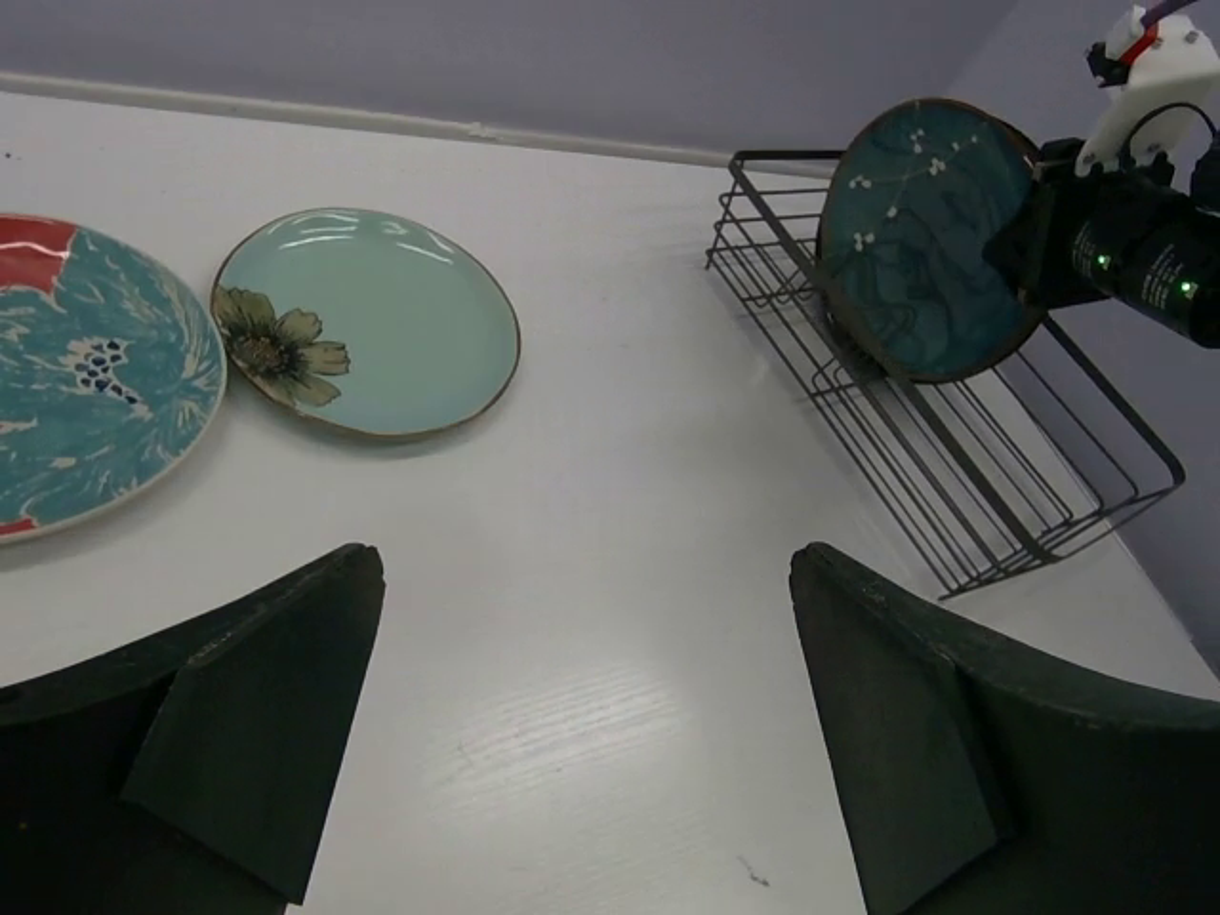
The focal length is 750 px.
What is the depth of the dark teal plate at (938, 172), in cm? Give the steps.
Physical span: about 21.1 cm
Opposite edges: (924, 99), (934, 381)
Span in the image = sqrt((934 - 924)^2 + (381 - 99)^2) = 282 px
Depth = focal length * physical span / span in the image = 750 * 21.1 / 282 = 56.1 cm
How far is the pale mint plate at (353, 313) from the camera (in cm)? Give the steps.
Physical span: about 19.4 cm
Opposite edges: (219, 276), (514, 367)
Span in the image = sqrt((514 - 219)^2 + (367 - 276)^2) = 309 px
Depth = focal length * physical span / span in the image = 750 * 19.4 / 309 = 47.1 cm
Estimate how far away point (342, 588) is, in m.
0.126
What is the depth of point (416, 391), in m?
0.490
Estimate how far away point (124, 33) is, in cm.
52.9
